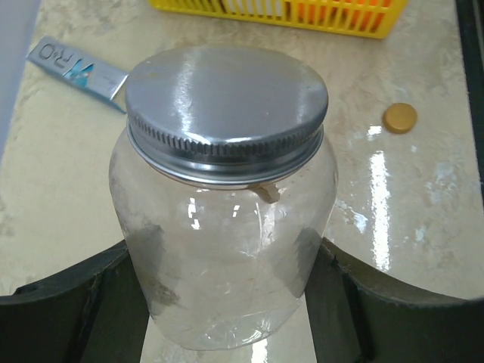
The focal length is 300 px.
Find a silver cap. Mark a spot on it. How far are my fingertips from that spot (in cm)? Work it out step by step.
Where the fingertips would meet: at (230, 232), depth ≈ 14.8 cm
Silver cap: at (229, 115), depth ≈ 6.4 cm
Ahead = object depth − fingertip depth = 6.4 − 14.8 = -8.4 cm
Right of the fingertips ≈ 0.4 cm
Down from the fingertips ≈ -3.9 cm
Total distance = √(ahead² + right² + down²) = √((-8.4)² + 0.4² + (-3.9)²) = 9.3 cm
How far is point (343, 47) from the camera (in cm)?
42.4
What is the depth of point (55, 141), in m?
0.469
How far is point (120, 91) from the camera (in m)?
0.430
